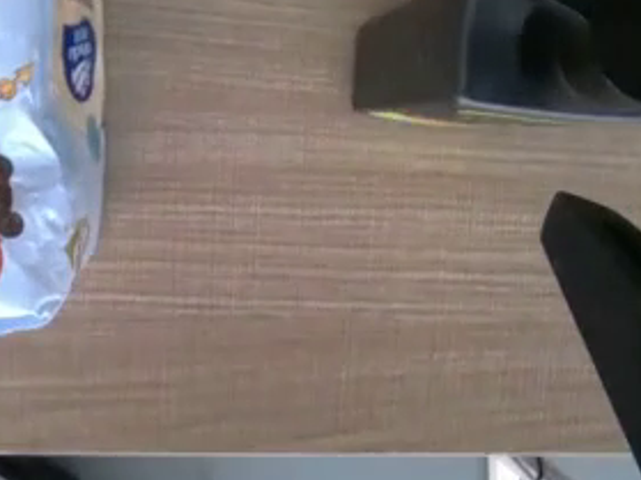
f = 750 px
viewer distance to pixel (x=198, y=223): 29.2 cm
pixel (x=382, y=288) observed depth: 31.3 cm
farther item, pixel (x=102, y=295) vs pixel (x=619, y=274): pixel (x=102, y=295)
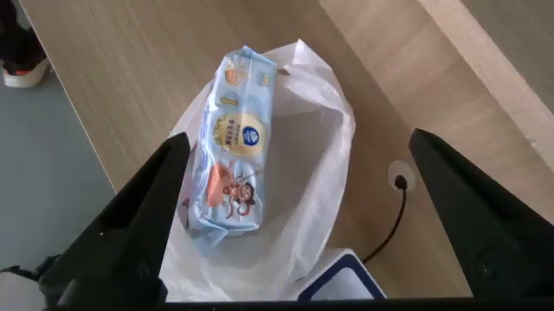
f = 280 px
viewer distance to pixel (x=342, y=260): 32.6 cm
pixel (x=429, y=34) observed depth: 41.6 cm
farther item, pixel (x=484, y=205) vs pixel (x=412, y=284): pixel (x=412, y=284)
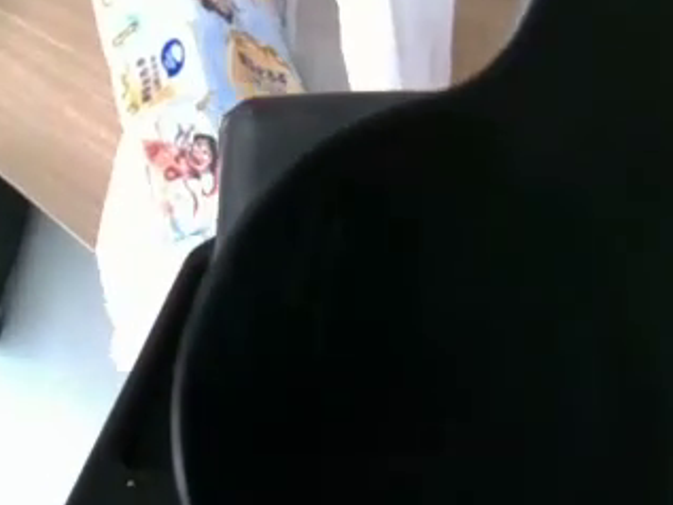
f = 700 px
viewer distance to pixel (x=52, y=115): 61.2 cm
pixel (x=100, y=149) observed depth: 56.7 cm
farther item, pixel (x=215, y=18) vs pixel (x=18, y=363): pixel (x=18, y=363)
